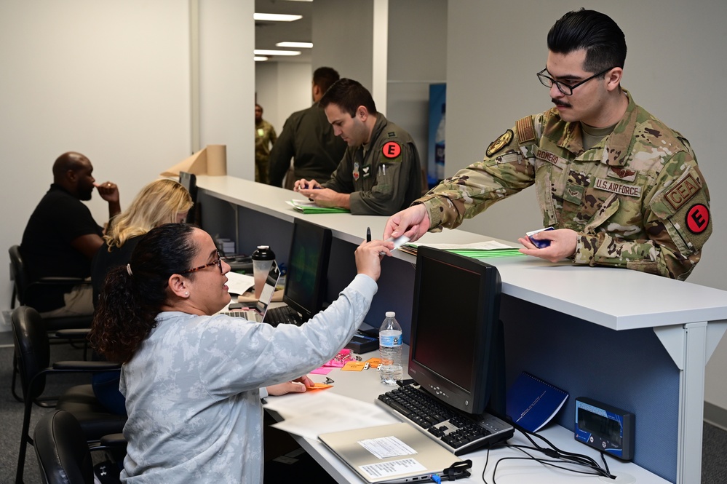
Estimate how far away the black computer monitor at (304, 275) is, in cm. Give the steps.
Edges: (316, 224), (303, 320)
Real size ~ 34.6 cm
Size in pixels = sqrt((316 - 303)**2 + (320 - 224)**2) = 97 px
Focal length ~ 710 px
Depth = focal length * real size / size in pixels = 710 * 34.6 / 97 = 253.3 cm
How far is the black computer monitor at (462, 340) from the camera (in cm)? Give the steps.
Edges: (463, 256), (452, 406)
Real size ~ 35.4 cm
Size in pixels = sqrt((463 - 452)**2 + (406 - 256)**2) = 150 px
Depth = focal length * real size / size in pixels = 710 * 35.4 / 150 = 167.6 cm
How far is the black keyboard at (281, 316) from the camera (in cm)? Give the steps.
Edges: (263, 319), (302, 317)
Real size ~ 14.3 cm
Size in pixels = sqrt((302 - 263)**2 + (319 - 317)**2) = 39 px
Depth = focal length * real size / size in pixels = 710 * 14.3 / 39 = 260.3 cm
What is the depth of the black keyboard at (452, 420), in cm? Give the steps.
Edges: (380, 394), (496, 443)
Real size ~ 29.1 cm
Size in pixels = sqrt((496 - 380)**2 + (443 - 394)**2) = 126 px
Depth = focal length * real size / size in pixels = 710 * 29.1 / 126 = 164.0 cm
